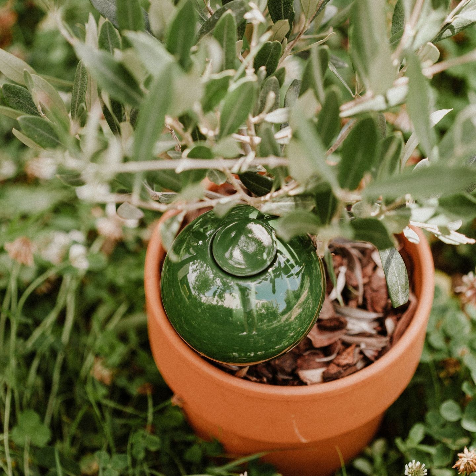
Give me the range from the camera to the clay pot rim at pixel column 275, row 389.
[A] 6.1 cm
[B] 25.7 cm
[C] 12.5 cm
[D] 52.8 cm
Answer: D
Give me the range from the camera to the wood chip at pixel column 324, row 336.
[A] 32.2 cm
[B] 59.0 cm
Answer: B
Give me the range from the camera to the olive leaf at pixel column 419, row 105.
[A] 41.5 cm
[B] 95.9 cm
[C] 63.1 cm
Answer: A
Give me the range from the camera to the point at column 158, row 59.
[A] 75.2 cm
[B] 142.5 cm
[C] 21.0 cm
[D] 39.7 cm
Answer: D
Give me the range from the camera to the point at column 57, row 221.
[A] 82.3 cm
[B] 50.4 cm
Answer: A
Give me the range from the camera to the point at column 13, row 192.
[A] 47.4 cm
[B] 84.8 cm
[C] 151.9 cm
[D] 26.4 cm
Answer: B
